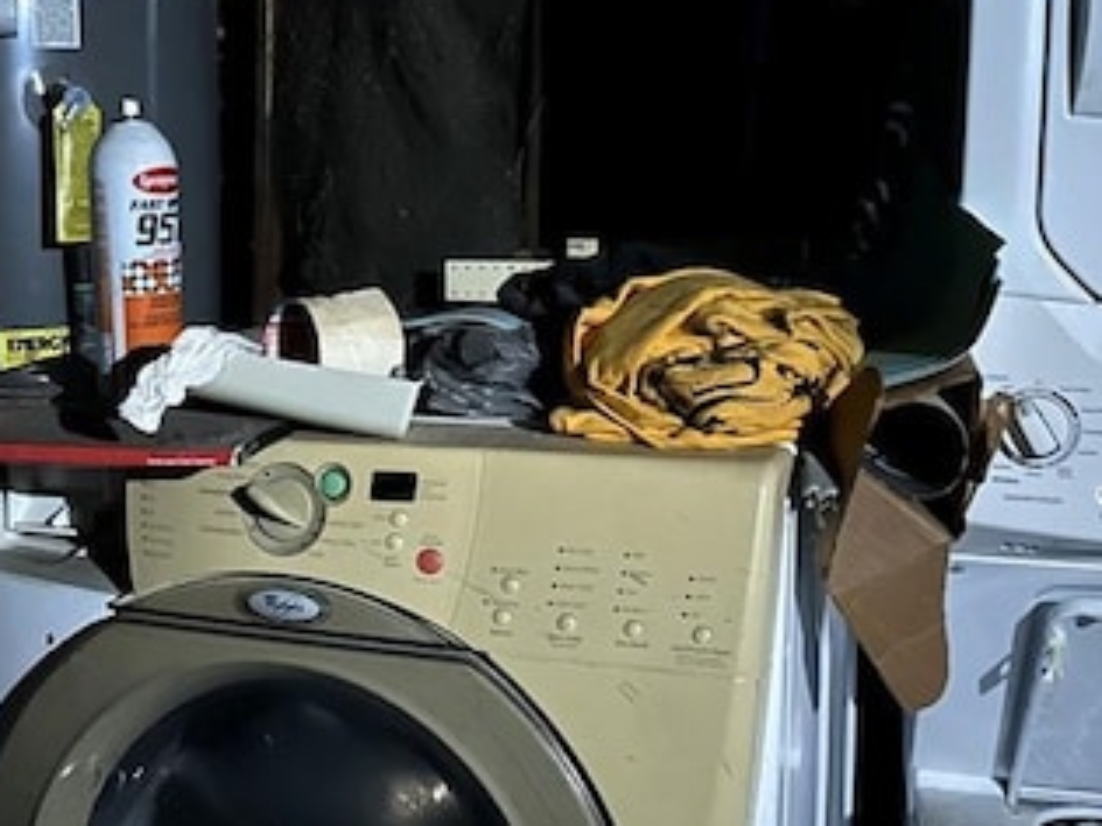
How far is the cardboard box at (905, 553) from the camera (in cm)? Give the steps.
Edges: (901, 384), (912, 716)
Actual size: about 28.5 cm
Apparent size = sqrt((912 - 901)^2 + (716 - 384)^2) = 332 px
Focal length: about 1510 px
Distance = focal length * actual size / apparent size = 1510 * 28.5 / 332 = 129.6 cm
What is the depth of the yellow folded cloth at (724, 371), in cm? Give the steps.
Edges: (562, 354), (864, 365)
Actual size: about 24.8 cm
Apparent size = sqrt((864 - 562)^2 + (365 - 354)^2) = 302 px
Distance = focal length * actual size / apparent size = 1510 * 24.8 / 302 = 124.0 cm
